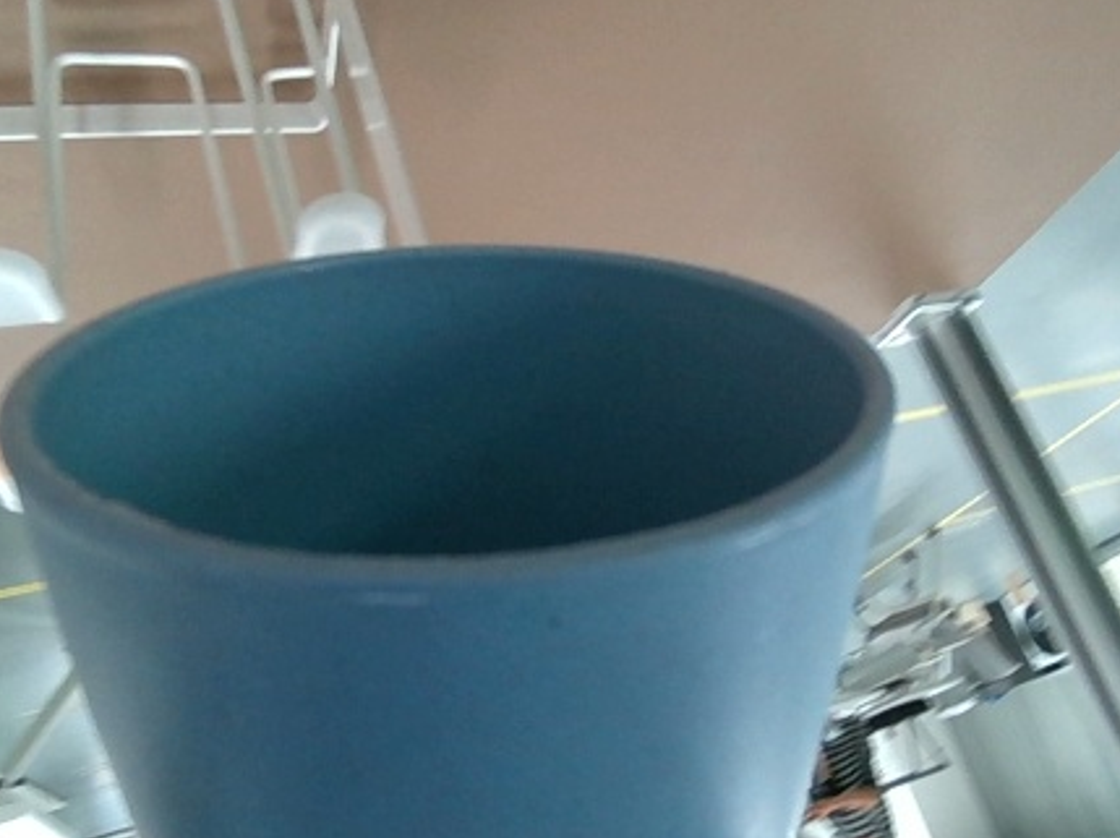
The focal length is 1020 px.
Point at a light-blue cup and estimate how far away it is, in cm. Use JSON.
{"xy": [455, 643], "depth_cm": 6.7}
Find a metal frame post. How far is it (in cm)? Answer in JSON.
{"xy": [1079, 617], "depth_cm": 76.0}
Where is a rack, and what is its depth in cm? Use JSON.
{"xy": [113, 95], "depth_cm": 35.9}
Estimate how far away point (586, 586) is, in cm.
6.7
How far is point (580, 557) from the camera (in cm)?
6.7
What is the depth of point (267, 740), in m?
0.073
